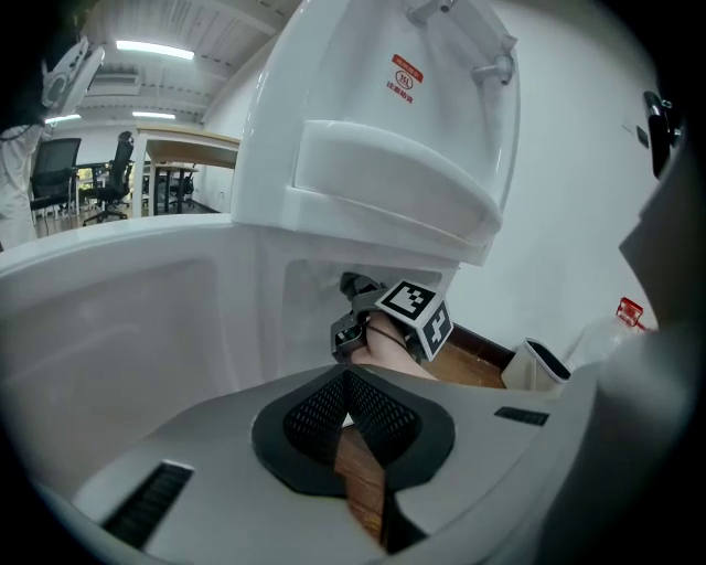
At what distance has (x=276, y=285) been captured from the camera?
0.127 metres

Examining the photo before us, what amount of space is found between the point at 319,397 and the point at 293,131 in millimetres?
131

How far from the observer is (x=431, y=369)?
52.0 centimetres

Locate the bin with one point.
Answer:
[535, 365]

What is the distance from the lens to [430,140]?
11.3cm

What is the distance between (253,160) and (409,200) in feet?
0.273

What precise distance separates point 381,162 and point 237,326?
0.134 metres

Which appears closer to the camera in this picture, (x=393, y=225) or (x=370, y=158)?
(x=370, y=158)

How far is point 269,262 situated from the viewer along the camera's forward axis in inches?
4.41

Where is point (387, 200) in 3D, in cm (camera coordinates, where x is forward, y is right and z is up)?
(8.6, 2.1, 4.4)

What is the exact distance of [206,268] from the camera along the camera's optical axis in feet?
0.235

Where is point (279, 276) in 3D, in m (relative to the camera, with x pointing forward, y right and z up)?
(0.125, -0.056, 0.003)

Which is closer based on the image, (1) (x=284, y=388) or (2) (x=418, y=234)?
(1) (x=284, y=388)

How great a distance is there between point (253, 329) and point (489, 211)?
200mm

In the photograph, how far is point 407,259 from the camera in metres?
0.177

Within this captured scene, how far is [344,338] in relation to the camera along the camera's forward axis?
21.3 centimetres

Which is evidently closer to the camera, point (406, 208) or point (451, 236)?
point (406, 208)

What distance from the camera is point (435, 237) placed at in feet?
0.404
